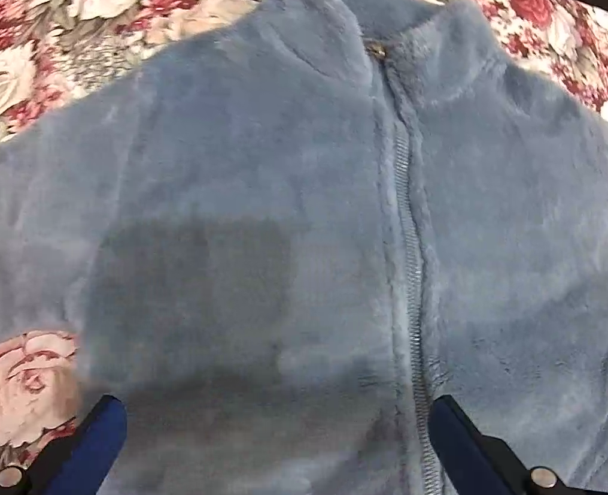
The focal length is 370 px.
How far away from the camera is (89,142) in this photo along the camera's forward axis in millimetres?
199

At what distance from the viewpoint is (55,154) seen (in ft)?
0.636

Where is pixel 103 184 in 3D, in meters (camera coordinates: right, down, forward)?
(-0.118, -0.042, 0.194)

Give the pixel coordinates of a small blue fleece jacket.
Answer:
(282, 216)

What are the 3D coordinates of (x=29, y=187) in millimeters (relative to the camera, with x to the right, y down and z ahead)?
(-177, -48, 188)

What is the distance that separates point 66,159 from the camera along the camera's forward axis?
0.195 m

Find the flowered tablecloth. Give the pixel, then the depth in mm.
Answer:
(0,84), 229 mm

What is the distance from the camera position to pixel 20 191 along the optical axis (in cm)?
18.7

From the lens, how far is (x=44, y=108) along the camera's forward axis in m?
0.220

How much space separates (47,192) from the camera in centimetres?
18.8

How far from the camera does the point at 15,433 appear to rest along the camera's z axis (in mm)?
157

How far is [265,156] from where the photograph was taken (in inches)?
7.54

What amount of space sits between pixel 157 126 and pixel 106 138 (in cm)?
3.5
